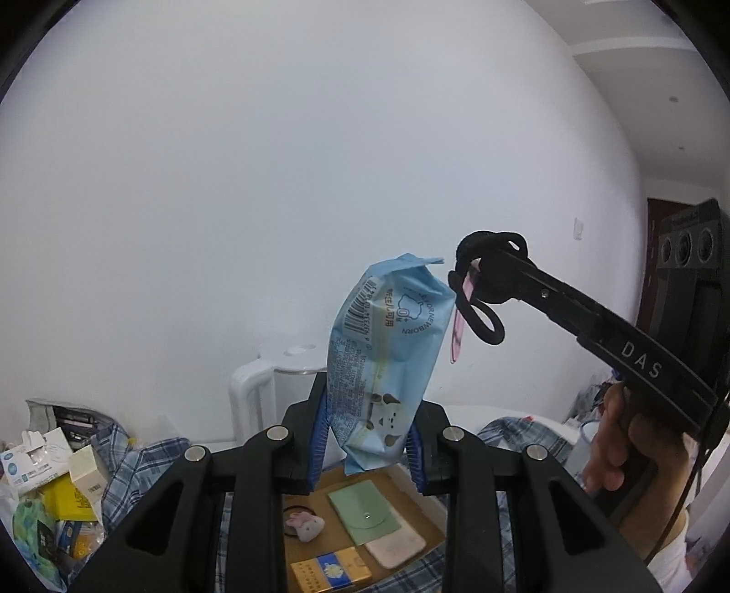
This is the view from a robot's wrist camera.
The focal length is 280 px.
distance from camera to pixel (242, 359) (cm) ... 45.2
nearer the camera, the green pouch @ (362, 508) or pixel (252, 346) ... green pouch @ (362, 508)
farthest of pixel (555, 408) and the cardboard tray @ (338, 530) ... pixel (555, 408)
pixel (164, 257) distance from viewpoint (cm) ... 35.3
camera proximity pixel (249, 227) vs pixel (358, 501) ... pixel (358, 501)
